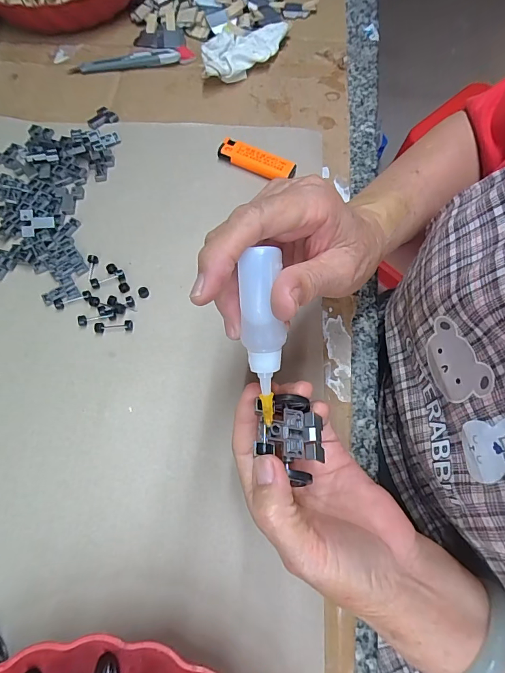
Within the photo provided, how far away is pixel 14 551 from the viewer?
256mm

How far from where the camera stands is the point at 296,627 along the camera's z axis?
240 mm

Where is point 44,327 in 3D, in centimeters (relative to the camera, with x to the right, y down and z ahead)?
(-18.1, -0.8, 32.4)

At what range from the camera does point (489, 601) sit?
0.204 m

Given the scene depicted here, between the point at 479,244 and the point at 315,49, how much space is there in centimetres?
40.0

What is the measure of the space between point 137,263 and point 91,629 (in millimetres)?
278

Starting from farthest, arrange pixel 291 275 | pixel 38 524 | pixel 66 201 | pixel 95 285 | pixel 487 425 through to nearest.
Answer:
pixel 66 201
pixel 95 285
pixel 38 524
pixel 487 425
pixel 291 275

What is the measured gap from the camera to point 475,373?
0.675 ft

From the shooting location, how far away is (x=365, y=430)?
296 millimetres

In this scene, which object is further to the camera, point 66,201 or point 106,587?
point 66,201

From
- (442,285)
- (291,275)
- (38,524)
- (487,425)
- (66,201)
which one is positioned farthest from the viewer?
(66,201)

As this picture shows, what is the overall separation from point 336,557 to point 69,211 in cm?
37.4

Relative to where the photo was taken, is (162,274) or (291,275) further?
(162,274)

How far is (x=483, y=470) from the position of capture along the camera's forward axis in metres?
0.199

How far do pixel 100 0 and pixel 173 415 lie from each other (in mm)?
517

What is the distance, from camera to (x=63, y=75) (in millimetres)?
452

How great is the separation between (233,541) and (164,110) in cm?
43.7

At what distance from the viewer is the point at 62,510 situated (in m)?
0.266

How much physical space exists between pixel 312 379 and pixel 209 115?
0.318 meters

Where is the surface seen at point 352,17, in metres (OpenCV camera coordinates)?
(0.138, -0.440, 0.511)

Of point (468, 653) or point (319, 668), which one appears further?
point (319, 668)

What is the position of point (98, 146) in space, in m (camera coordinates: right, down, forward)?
(-0.164, -0.202, 0.394)

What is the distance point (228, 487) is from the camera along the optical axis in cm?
27.2
